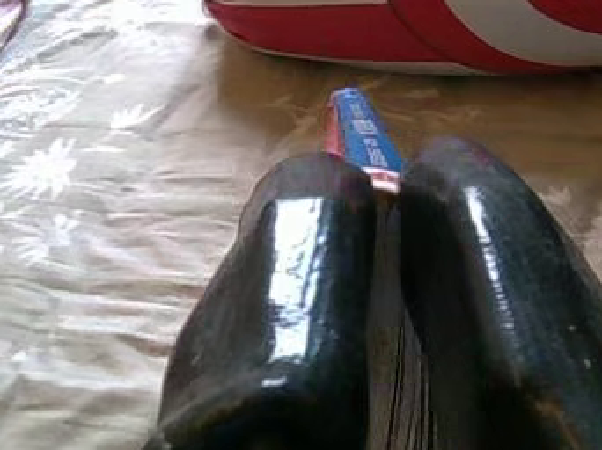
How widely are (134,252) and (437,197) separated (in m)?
0.586

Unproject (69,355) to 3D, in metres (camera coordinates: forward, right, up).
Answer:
(0.563, -0.177, -0.100)

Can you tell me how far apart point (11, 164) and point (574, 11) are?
0.583 metres

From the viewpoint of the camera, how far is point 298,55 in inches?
30.54

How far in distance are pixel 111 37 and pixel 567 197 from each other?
625 mm

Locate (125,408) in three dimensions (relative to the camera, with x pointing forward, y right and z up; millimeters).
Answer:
(517, -124, -130)

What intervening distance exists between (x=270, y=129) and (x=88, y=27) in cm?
37.4

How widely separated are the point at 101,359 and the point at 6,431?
78mm

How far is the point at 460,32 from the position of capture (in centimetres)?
65.6

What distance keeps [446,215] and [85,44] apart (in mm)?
934

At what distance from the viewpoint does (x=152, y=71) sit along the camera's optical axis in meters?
0.860

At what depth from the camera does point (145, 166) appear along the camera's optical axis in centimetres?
72.8

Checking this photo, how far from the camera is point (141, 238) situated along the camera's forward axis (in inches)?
25.63

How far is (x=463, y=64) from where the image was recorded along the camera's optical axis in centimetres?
69.4

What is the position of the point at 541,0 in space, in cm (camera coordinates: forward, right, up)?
(60.8, 21.3, 20.1)

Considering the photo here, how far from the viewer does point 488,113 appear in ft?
2.260

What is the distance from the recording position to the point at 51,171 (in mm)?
748

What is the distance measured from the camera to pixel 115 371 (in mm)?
543
